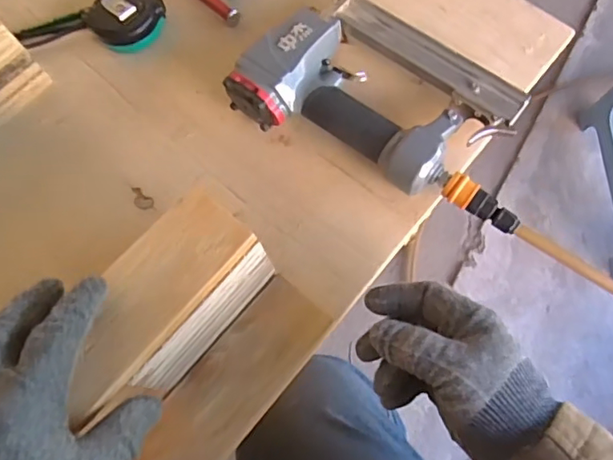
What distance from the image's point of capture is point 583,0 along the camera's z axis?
1156 millimetres

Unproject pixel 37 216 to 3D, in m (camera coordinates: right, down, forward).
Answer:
(-0.233, -0.014, 0.511)

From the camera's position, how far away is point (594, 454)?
12.47 inches

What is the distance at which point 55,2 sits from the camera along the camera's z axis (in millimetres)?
594

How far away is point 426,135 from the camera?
0.45m

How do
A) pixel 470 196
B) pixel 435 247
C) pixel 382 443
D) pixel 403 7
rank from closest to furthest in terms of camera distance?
pixel 470 196
pixel 382 443
pixel 403 7
pixel 435 247

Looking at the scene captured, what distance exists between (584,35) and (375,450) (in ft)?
3.47

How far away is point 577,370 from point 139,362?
856mm

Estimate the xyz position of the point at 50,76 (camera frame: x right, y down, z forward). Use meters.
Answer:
(-0.244, -0.150, 0.551)

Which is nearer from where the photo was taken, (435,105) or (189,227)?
(189,227)

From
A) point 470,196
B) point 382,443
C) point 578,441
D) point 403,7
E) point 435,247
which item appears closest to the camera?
point 578,441

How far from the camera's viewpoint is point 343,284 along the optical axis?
45.6 cm

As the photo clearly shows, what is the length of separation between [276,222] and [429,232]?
0.66 metres

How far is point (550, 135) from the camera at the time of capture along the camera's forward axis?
3.587ft

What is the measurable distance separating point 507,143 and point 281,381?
841 millimetres

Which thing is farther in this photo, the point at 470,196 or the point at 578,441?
the point at 470,196

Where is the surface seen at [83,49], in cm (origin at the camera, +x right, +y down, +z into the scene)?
(-21.7, -18.0, 55.7)

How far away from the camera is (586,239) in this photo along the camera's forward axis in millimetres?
1025

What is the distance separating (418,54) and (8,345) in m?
0.39

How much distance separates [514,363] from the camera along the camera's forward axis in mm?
348

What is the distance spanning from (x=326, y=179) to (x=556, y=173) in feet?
2.47

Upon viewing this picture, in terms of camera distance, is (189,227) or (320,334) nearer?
(189,227)

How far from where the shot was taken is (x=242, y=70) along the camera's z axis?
18.65 inches
